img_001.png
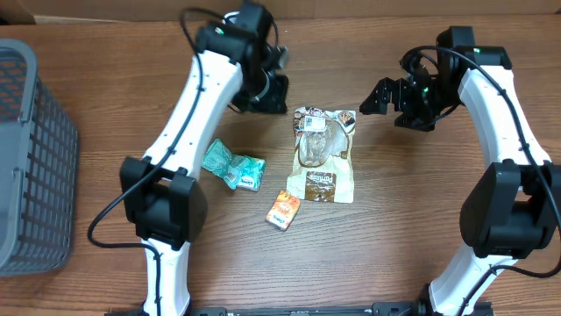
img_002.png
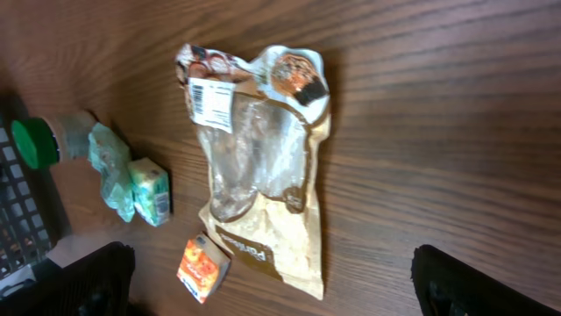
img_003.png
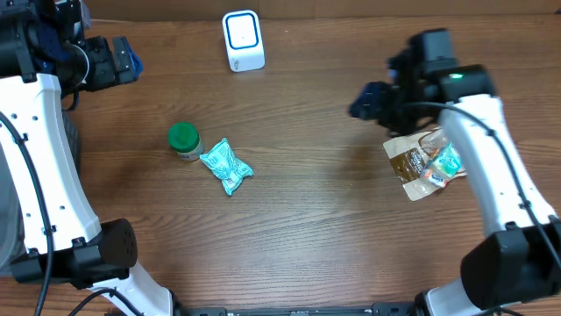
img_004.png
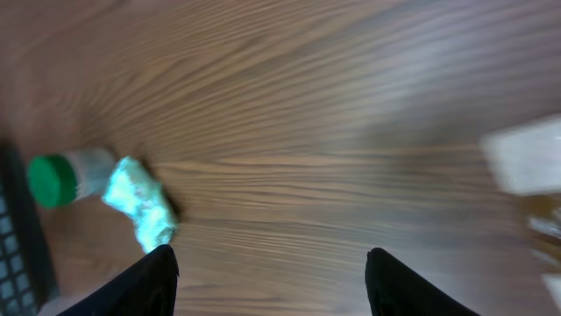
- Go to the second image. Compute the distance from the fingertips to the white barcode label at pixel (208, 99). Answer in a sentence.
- The straight-line distance between the gripper tips and the white barcode label at pixel (208, 99) is 0.165 metres.
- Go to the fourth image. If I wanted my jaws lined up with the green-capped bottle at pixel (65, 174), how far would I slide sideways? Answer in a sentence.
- Taken left-right from the claw, the green-capped bottle at pixel (65, 174) is located 0.262 metres left.
